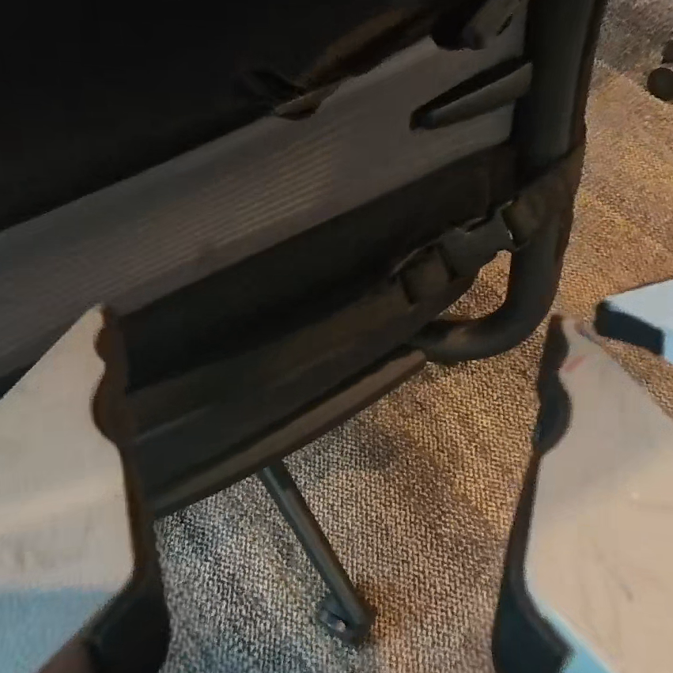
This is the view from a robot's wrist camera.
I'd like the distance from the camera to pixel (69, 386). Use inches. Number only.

4.1

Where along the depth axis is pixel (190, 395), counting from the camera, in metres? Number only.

0.360

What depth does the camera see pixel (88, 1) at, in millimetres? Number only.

174

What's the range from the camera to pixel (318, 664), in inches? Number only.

28.2

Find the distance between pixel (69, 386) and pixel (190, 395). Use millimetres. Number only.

261

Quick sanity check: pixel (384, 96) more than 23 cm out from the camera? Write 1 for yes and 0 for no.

1

